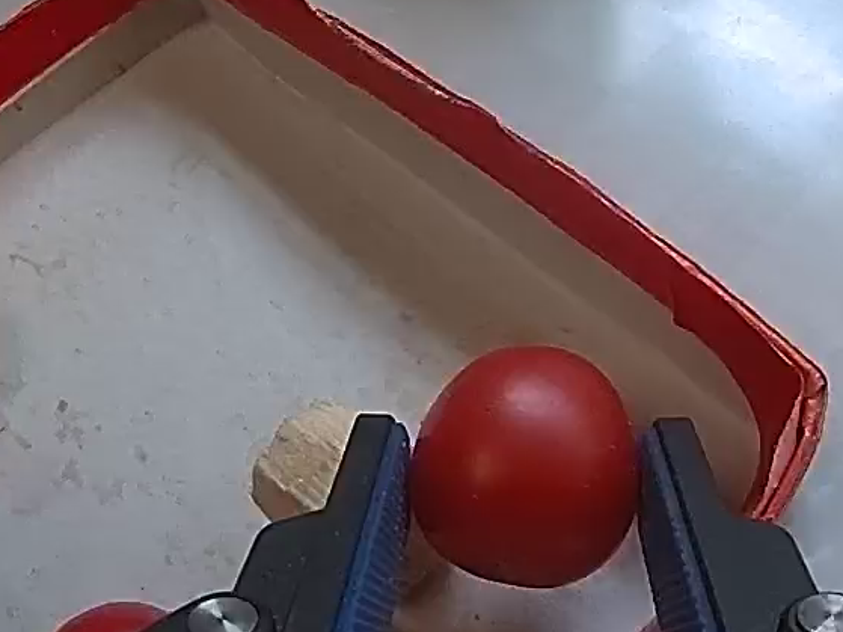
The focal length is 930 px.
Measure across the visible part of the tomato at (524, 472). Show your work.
Physical span ≈ 3.3 cm
Edges: (524, 346), (524, 587)
Apparent span = 587 - 346 = 241 px
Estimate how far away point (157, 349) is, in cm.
17.9
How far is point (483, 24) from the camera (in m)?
0.23
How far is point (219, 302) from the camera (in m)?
0.18
